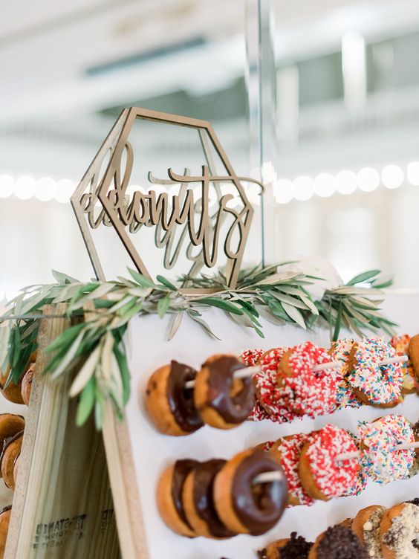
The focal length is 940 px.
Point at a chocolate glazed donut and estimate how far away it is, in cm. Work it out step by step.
Pixel: (249, 494)
Edge pixels: (249, 449), (251, 534)
Size in the image = √((251 − 249)² + (534 − 449)²) = 85 px
True size ≈ 7.5 cm
Distance = focal length × true size ÷ size in the image = 940 × 7.5 ÷ 85 = 82.9 cm
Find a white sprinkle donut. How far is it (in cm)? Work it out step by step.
Pixel: (374, 373)
Edge pixels: (363, 339), (386, 406)
Size in the image = √((386 − 363)² + (406 − 339)²) = 71 px
True size ≈ 7.8 cm
Distance = focal length × true size ÷ size in the image = 940 × 7.8 ÷ 71 = 103.3 cm
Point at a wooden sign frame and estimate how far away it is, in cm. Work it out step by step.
Pixel: (177, 215)
Edge pixels: (87, 172), (249, 227)
Size in the image = √((249 − 87)² + (227 − 172)²) = 171 px
True size ≈ 18.3 cm
Distance = focal length × true size ÷ size in the image = 940 × 18.3 ÷ 171 = 100.6 cm
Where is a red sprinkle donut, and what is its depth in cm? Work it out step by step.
Pixel: (326, 464)
Edge pixels: (324, 500), (333, 425)
Size in the image = √((333 − 324)² + (500 − 425)²) = 76 px
True size ≈ 7.4 cm
Distance = focal length × true size ÷ size in the image = 940 × 7.4 ÷ 76 = 91.5 cm
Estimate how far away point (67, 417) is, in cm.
94.9
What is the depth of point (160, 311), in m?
0.919
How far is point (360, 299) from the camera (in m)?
1.160
